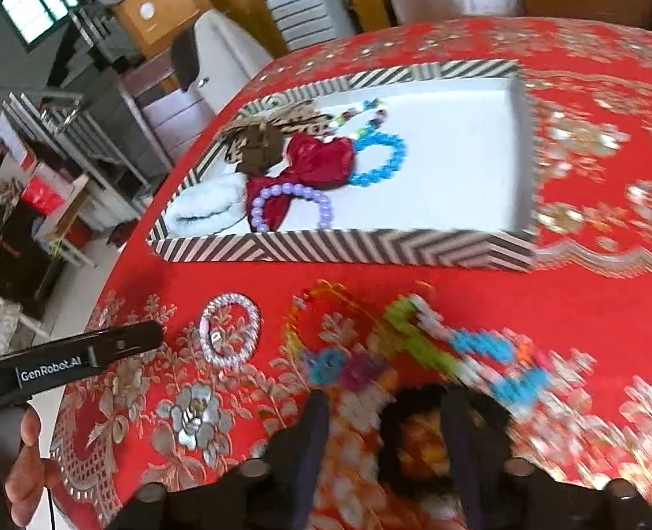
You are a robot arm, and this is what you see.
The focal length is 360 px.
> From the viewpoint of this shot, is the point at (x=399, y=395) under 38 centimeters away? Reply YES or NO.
YES
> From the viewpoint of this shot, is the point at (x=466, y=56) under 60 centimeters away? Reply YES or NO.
YES
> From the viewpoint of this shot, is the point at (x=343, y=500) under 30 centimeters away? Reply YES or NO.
YES
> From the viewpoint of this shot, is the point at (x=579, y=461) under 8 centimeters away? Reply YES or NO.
NO
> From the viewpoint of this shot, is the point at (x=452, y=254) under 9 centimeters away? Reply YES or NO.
NO
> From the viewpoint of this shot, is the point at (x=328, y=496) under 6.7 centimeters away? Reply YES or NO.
NO
